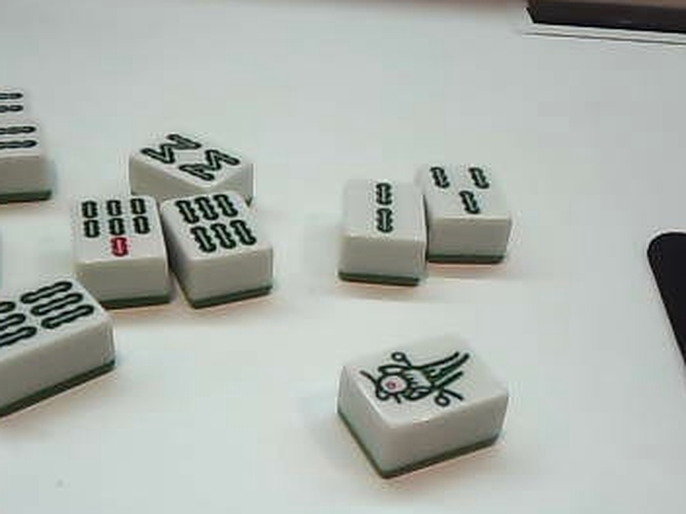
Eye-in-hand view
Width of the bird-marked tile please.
Roughly 48mm.

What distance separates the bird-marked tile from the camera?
Around 264mm.

